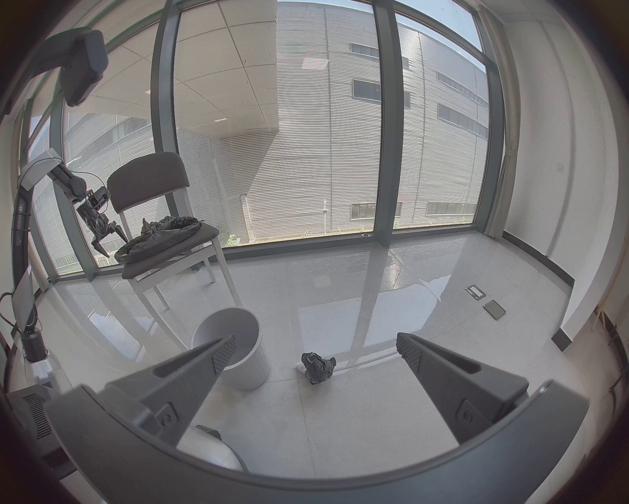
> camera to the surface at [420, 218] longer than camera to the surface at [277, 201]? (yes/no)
Yes
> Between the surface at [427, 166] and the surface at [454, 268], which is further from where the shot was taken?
The surface at [427, 166]
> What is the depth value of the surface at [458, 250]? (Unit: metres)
1.21m
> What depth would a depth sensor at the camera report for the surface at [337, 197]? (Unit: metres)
1.21m
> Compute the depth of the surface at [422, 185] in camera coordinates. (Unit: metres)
1.27m
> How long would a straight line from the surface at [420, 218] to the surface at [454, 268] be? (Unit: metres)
0.61m
